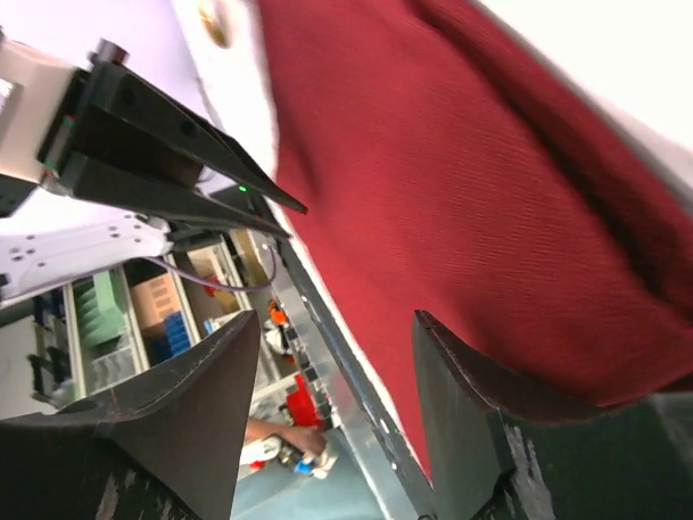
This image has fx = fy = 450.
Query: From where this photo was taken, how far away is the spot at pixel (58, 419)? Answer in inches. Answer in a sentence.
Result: Seen from the camera, the spot at pixel (58, 419) lies at a depth of 2.5 inches.
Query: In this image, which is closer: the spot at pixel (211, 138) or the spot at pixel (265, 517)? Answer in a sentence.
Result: Comparing how far the spot at pixel (211, 138) and the spot at pixel (265, 517) are from the camera, the nearer is the spot at pixel (211, 138).
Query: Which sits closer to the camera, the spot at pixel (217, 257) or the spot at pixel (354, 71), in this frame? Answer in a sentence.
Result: Checking the spot at pixel (217, 257) against the spot at pixel (354, 71), the one with less depth is the spot at pixel (354, 71).
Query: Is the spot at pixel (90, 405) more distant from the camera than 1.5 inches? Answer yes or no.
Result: yes
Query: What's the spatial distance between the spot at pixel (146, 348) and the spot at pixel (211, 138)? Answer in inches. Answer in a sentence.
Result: The segment joining the spot at pixel (146, 348) and the spot at pixel (211, 138) has a length of 103.9 inches.
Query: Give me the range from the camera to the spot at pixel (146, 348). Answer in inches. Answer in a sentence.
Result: Measured from the camera, the spot at pixel (146, 348) is 101.7 inches away.
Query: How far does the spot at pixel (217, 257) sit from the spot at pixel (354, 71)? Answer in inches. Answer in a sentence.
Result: The actual distance between the spot at pixel (354, 71) and the spot at pixel (217, 257) is close to 111.3 inches.
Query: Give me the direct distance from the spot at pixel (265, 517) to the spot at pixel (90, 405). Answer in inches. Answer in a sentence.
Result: In the real scene, the spot at pixel (265, 517) and the spot at pixel (90, 405) are separated by 44.2 inches, point to point.
